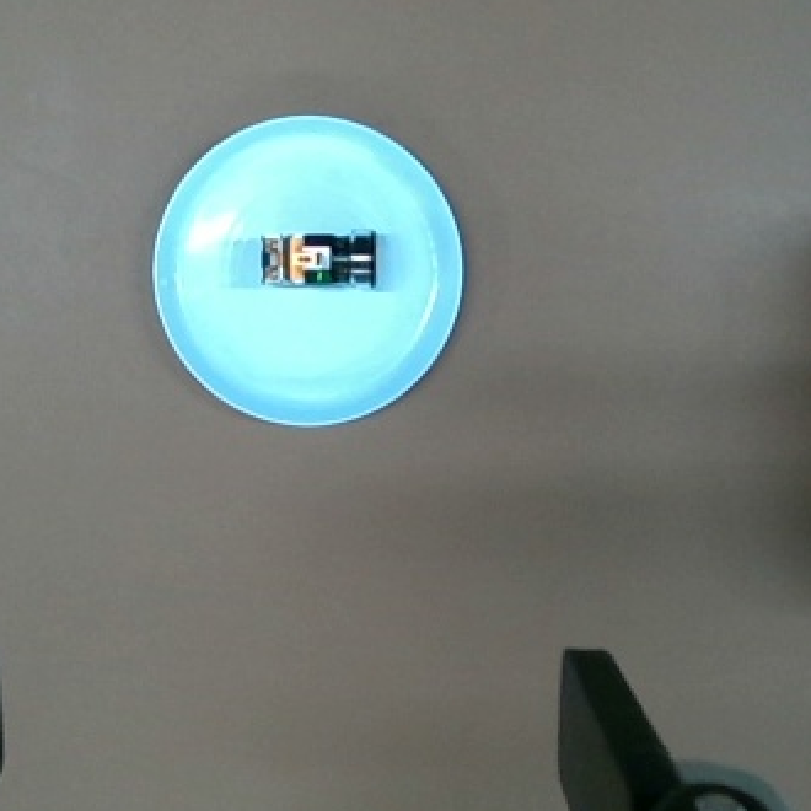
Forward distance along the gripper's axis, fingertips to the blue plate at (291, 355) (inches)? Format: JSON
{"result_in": 16.8}
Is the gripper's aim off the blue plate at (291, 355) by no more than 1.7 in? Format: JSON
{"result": true}
